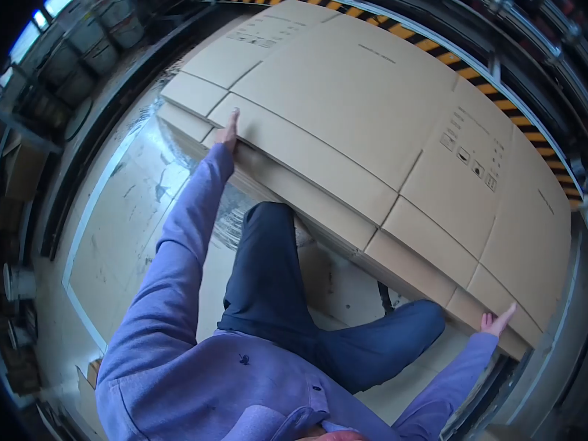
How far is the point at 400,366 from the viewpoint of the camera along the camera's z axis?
439 mm

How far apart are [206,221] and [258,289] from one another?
206mm

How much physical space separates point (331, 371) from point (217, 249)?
0.561 metres

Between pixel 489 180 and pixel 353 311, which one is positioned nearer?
pixel 489 180

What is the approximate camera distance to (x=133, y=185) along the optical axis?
2.810 feet

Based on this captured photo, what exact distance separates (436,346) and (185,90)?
131.3 centimetres

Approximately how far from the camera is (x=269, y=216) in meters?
0.566

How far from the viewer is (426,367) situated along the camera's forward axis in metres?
0.670

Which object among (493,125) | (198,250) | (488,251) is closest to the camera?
(198,250)

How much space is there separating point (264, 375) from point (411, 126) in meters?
0.627

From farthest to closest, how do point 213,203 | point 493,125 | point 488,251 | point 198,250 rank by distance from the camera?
point 493,125 > point 488,251 > point 213,203 > point 198,250

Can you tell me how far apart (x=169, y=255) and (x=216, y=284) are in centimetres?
52.5

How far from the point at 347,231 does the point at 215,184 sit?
1.048 feet

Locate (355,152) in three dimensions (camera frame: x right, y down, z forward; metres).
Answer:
(0.145, -0.162, 0.504)

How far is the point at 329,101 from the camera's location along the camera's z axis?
534mm

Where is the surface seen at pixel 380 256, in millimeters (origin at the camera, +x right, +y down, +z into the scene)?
(207, 88, 512)

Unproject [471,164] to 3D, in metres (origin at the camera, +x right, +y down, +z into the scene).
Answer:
(0.496, -0.162, 0.475)

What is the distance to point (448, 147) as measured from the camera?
1.599ft

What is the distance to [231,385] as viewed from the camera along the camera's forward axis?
177 mm

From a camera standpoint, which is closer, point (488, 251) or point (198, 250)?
point (198, 250)

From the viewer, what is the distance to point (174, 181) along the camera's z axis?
858 mm

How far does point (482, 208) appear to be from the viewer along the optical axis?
457 mm
